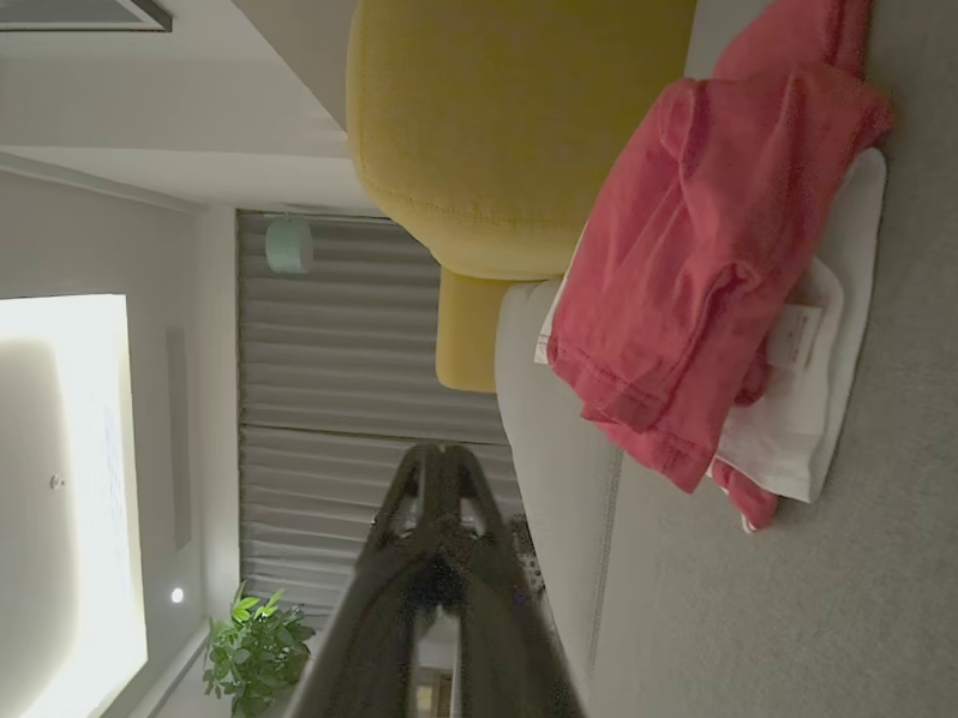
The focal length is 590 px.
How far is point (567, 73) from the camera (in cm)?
55.8
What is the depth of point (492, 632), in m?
0.068
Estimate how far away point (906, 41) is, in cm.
16.4
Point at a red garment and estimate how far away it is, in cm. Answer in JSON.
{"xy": [708, 216], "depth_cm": 20.5}
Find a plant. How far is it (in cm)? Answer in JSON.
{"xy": [261, 654], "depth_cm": 344.2}
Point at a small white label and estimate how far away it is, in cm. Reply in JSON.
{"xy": [789, 342], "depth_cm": 21.3}
